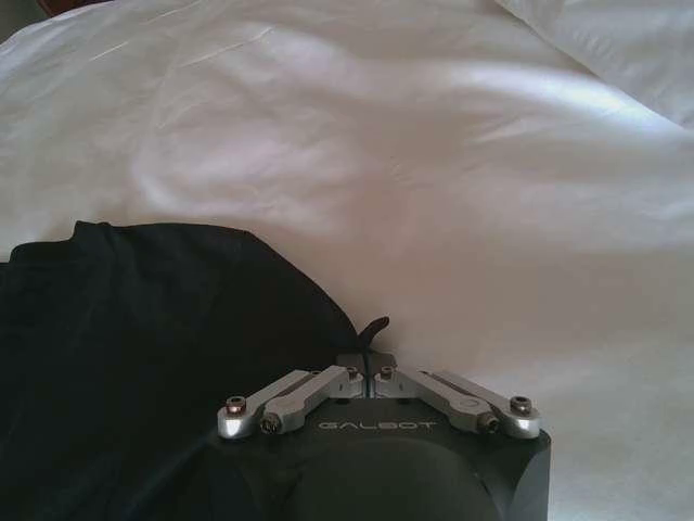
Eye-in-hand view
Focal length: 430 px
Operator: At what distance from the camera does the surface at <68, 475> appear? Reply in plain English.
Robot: About 21.5 centimeters.
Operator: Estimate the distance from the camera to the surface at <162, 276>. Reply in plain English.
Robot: It's about 31.2 centimeters away.
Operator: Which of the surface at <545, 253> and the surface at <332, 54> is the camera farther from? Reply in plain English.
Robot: It's the surface at <332, 54>.
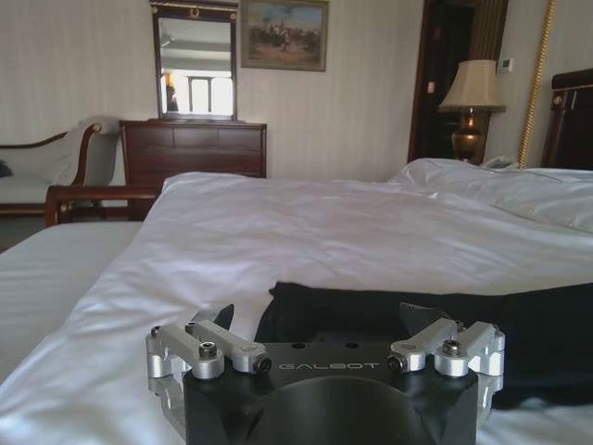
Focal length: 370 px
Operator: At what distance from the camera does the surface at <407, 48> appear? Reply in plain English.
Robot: About 359.9 centimeters.
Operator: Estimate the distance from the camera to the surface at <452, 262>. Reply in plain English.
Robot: It's about 69.3 centimeters away.
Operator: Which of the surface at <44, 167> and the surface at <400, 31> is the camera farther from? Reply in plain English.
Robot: It's the surface at <400, 31>.
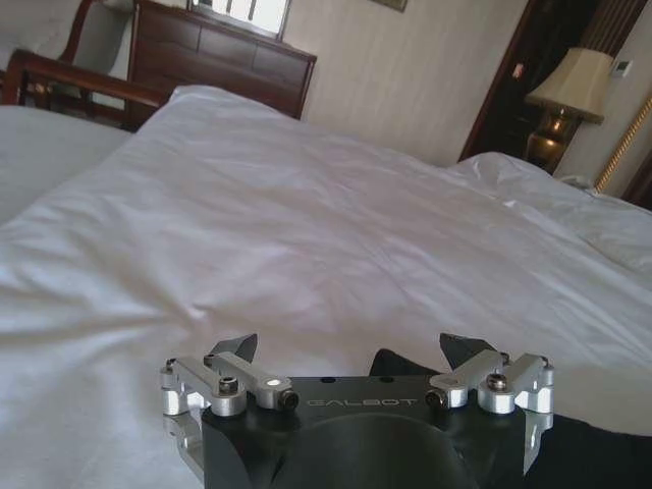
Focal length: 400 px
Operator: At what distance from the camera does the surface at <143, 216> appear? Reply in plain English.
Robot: About 39.5 centimeters.
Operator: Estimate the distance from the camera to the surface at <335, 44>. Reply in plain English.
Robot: It's about 311.3 centimeters away.
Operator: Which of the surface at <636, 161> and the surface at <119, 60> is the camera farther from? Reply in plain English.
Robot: It's the surface at <119, 60>.
